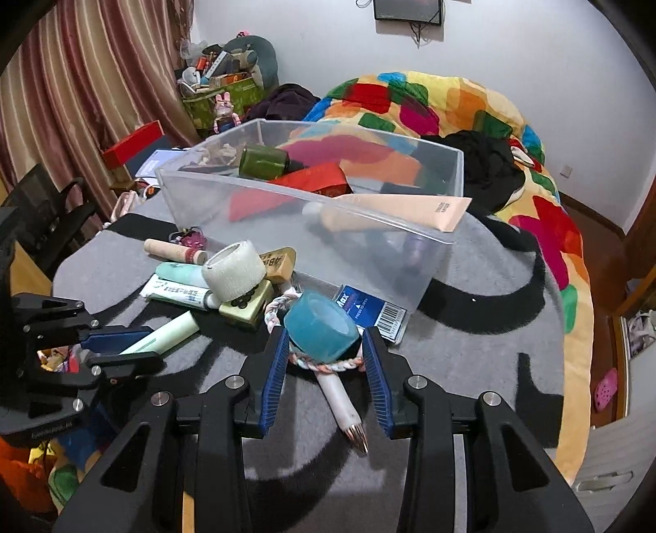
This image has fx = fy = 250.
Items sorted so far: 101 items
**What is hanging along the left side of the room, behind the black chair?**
A striped curtain

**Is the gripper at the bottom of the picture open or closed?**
The gripper is open, with a gap between its jaws.

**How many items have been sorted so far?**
101 items

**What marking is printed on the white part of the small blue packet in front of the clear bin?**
It has a black barcode printed on it.

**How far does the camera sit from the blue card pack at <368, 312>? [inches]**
6.3

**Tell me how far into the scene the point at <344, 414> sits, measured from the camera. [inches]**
4.4

